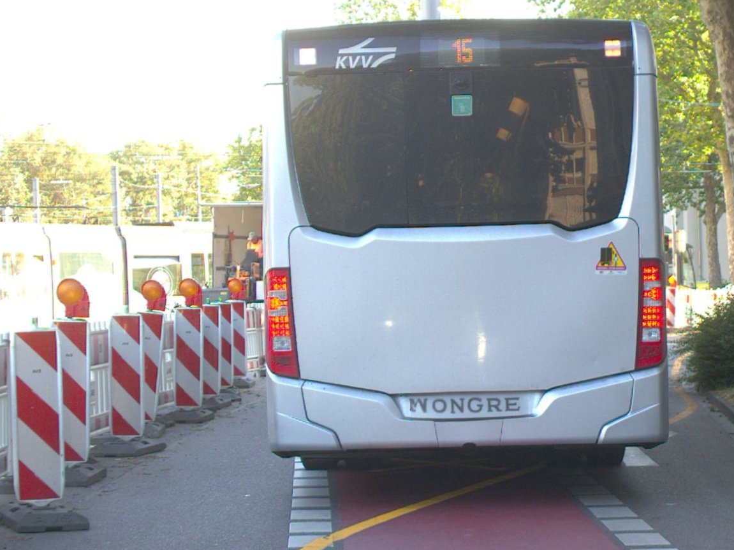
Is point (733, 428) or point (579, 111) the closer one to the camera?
point (579, 111)

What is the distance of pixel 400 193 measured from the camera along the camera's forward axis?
1306 centimetres

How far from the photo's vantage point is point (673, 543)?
12007 millimetres

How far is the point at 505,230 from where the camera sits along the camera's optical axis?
13.0 meters

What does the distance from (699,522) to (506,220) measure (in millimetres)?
2127

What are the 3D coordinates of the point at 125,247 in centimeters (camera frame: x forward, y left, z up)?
(6235, 687, 77)

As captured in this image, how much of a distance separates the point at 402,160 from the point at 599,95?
1246 millimetres

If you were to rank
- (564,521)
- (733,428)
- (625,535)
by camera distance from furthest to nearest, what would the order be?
1. (733,428)
2. (564,521)
3. (625,535)

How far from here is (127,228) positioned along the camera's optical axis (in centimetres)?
6286

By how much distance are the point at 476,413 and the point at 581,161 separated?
5.32 ft

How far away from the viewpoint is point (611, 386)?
13.0 meters

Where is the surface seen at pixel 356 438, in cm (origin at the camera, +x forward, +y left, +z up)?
(1311, 6, -98)

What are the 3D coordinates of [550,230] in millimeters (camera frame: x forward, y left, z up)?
(13035, -1094, 264)

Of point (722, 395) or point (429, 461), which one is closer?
point (429, 461)

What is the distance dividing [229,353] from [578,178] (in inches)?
477

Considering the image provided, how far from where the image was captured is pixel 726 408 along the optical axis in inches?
935

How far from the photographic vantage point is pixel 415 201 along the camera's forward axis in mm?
13070

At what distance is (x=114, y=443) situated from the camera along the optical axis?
1950 centimetres

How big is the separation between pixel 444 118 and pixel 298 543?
2705 mm

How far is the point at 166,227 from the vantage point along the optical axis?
6398 centimetres

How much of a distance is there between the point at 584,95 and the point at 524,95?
364 mm

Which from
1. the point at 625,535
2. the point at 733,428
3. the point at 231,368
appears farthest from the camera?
the point at 231,368

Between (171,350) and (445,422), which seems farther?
(171,350)
